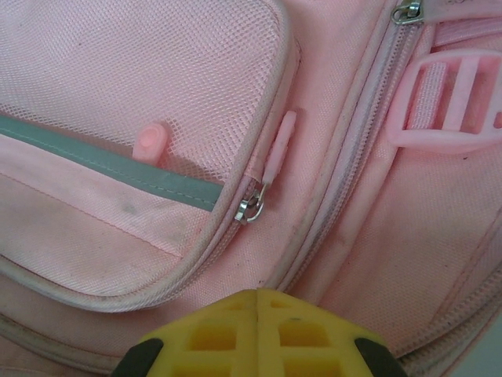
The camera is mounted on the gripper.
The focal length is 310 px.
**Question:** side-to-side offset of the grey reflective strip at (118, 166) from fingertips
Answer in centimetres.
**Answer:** Best guess: 5.6 centimeters to the left.

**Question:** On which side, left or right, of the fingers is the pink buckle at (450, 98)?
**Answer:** The pink buckle at (450, 98)? right.

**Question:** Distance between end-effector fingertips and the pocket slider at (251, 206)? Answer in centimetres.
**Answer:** My estimate: 3.5 centimeters.

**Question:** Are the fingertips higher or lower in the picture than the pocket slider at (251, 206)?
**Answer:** In the picture, the fingertips appear lower than the pocket slider at (251, 206).

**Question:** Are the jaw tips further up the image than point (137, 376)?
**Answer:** Yes.

